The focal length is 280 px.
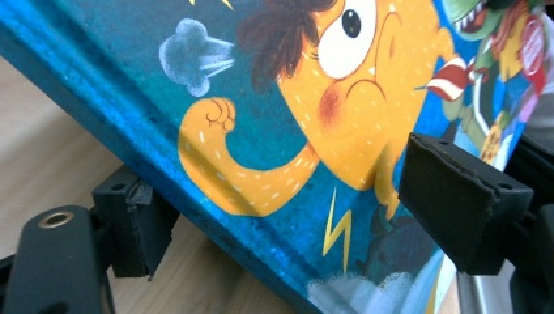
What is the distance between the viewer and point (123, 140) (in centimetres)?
6.8

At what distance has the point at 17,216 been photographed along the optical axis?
0.347 ft

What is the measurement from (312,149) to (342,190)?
1.8 centimetres

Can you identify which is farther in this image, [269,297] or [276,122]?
[269,297]

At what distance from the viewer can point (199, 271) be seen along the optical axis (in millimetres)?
118

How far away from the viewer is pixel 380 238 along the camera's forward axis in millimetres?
102

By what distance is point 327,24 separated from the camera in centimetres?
8.5

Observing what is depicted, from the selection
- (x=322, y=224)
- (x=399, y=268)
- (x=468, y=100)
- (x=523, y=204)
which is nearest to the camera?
(x=523, y=204)

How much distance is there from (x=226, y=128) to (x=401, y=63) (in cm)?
7.0

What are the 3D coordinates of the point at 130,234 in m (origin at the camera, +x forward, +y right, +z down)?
(0.069, -0.036, 0.019)

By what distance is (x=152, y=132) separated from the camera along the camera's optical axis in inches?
2.73

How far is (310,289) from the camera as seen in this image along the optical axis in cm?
9.3

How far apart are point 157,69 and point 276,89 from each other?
0.030 meters

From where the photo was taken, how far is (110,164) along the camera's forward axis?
13.2 cm

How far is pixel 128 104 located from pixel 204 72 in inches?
0.78

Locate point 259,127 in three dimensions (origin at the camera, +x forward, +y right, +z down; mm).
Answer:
(75, -5, -8)

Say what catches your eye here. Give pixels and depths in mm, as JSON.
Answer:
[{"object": "book", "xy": [294, 98], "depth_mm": 80}]

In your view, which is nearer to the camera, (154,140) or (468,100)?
(154,140)
